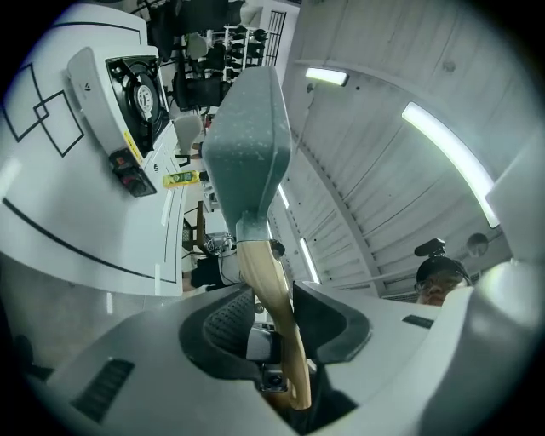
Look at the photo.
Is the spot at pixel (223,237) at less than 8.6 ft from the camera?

yep

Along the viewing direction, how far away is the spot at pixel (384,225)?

around 4.7 ft

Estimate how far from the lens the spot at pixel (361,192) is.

around 5.8 ft

